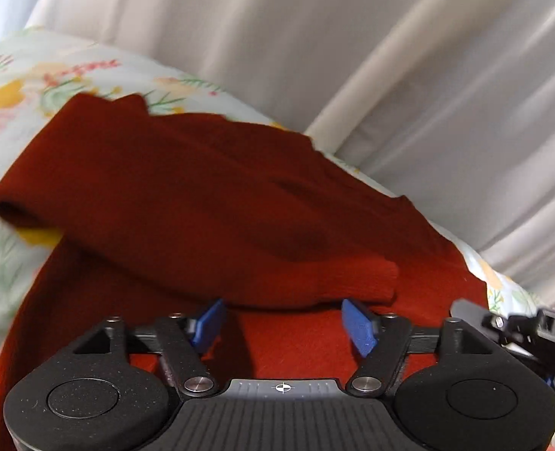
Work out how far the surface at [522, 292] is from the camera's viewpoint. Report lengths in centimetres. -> 46 centimetres
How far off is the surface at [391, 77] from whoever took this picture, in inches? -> 11 inches
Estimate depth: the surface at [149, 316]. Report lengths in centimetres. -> 13 centimetres
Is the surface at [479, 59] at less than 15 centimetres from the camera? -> no
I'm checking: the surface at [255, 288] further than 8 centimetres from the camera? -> yes
